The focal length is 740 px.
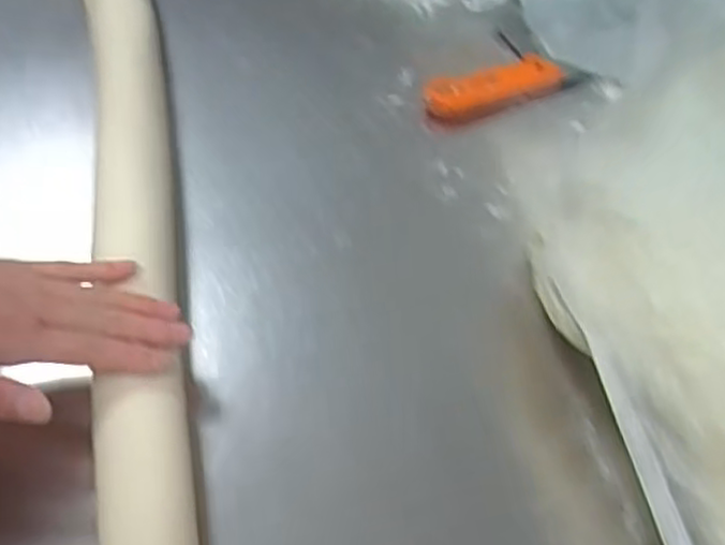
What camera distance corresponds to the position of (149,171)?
65.2 centimetres

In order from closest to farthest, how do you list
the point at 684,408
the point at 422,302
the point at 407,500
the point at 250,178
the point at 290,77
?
the point at 684,408 < the point at 407,500 < the point at 422,302 < the point at 250,178 < the point at 290,77

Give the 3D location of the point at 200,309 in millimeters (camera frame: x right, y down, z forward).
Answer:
(-111, 25, 510)

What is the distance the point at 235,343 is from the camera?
0.490m

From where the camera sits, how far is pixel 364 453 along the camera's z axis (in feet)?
1.505

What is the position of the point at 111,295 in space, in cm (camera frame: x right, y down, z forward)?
(-14.3, 1.3, 42.3)

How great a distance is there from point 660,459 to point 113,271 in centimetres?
32.4

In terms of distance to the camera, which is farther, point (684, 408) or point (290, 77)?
point (290, 77)

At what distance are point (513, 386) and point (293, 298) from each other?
0.517 feet

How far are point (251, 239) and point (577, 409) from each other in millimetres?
254

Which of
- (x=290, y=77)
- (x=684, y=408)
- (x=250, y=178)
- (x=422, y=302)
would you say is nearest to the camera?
(x=684, y=408)

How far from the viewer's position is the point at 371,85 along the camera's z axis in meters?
0.626

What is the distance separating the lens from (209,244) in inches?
21.29

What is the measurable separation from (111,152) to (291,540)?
0.409m

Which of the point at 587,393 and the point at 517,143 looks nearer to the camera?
the point at 587,393

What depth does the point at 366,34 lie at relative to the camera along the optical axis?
0.665 metres

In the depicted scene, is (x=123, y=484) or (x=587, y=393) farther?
(x=587, y=393)

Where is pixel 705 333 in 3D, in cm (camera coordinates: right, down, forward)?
(18.0, 3.2, 39.0)

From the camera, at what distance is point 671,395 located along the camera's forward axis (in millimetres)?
388

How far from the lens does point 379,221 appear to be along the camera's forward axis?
544 mm

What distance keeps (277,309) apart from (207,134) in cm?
18.9

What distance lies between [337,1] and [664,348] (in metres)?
0.460

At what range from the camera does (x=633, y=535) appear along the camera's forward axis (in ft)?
1.423
